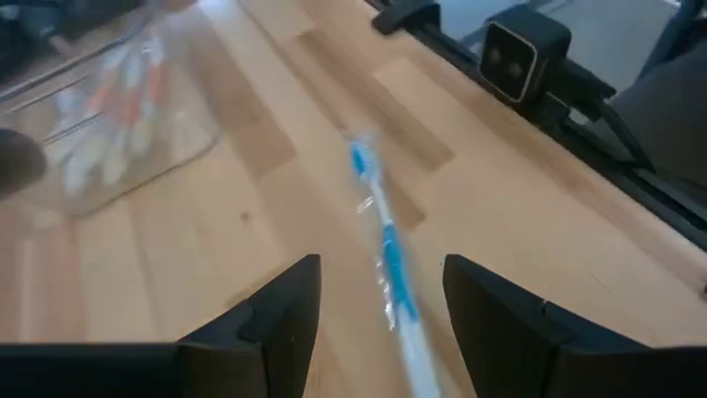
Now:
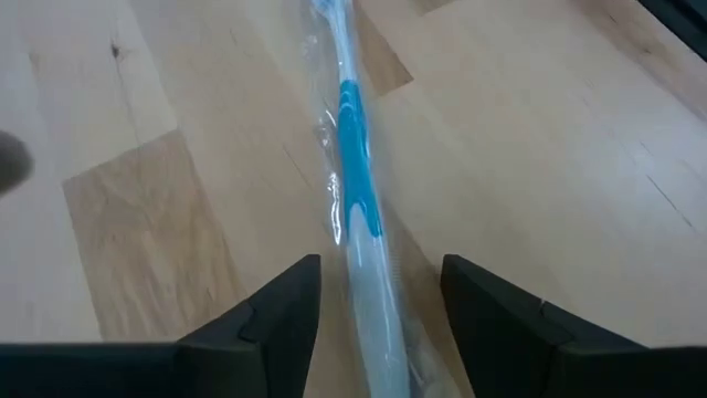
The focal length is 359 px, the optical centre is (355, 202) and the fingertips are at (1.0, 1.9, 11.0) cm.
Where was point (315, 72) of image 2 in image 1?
[368, 225]
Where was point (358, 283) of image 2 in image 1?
[408, 355]
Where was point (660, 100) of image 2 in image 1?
[589, 217]
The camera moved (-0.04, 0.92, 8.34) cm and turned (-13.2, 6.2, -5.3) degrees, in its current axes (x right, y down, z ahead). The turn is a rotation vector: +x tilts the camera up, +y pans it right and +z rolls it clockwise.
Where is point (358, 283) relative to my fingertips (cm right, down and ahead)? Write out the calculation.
Match in image 1: (408, 355)
Lens distortion: small
Corrected for the turn = (408, 355) rotated by (13.2, -6.2, 5.3) degrees = (357, 266)
Disparity in y = 266 - 283 = -17 px
Pixels from centre = 266 - 202 = 64 px
Depth = (focal length * move down - pixels from centre * move ahead) / disparity = (359 * 0.92 - 64 * 8.34) / (-17) = (330.28 - 533.76) / (-17) = -203.48 / (-17) = 12.0 cm
Right of the camera = (x - centre x) * depth / focal length = (358 - 355) * 12.0 / 359 = 0.1 cm
Down from the camera = (y - centre y) * depth / focal length = (283 - 202) * 12.0 / 359 = 2.7 cm
From the fingertips = (right, down, depth) - fingertips = (0.1, 2.7, 12.0) - (1.0, 1.9, 11.0) = (-0.9, 0.8, 1.0) cm
Between the fingers? maybe
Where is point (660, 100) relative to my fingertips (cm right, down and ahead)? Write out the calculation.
Match in image 1: (589, 217)
Lens distortion: small
Corrected for the turn = (589, 217) rotated by (13.2, -6.2, 5.3) degrees = (541, 154)
Disparity in x = 541 - 660 = -119 px
Pixels from centre = 541 - 355 = 186 px
Depth = (focal length * move right - pixels from centre * move ahead) / disparity = (359 * (-0.04) - 186 * 8.34) / (-119) = (-14.36 - 1551.24) / (-119) = -1565.6 / (-119) = 13.2 cm
Right of the camera ≈ 11.4 cm
Down from the camera ≈ -3.8 cm
From the fingertips = (right, down, depth) - fingertips = (11.4, -3.8, 13.2) - (1.0, 1.9, 11.0) = (10.4, -5.7, 2.2) cm
Between the fingers? no
